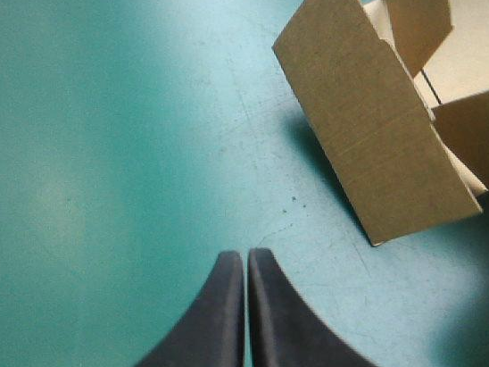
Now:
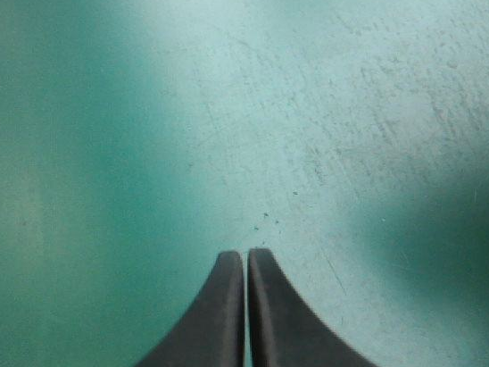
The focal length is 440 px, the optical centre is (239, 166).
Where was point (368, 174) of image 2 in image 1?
hidden
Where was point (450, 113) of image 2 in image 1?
hidden
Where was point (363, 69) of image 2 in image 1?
hidden
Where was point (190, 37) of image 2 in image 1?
[224, 28]
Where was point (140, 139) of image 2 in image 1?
[176, 126]
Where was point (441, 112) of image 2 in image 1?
hidden
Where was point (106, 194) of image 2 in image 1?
[144, 176]
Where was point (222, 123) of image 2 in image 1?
[254, 111]
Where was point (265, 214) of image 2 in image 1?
[293, 198]
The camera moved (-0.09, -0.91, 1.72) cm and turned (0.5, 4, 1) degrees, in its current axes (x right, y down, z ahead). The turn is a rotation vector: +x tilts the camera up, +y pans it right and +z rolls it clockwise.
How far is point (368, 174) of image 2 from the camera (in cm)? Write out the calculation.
Same point in image 1: hidden, so can't triangulate
Estimated depth ≈ 36.4 cm
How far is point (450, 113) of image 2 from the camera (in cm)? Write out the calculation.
Same point in image 1: hidden, so can't triangulate
Estimated depth ≈ 38.9 cm
